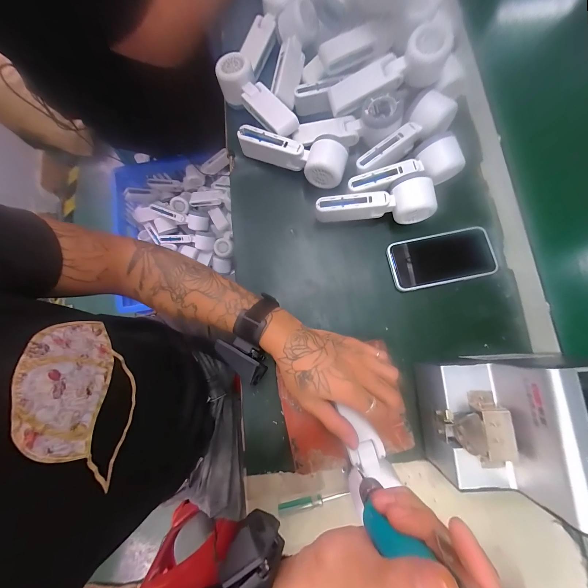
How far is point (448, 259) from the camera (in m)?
0.367
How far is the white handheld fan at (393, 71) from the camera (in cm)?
36.7
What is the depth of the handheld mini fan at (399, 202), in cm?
37.1
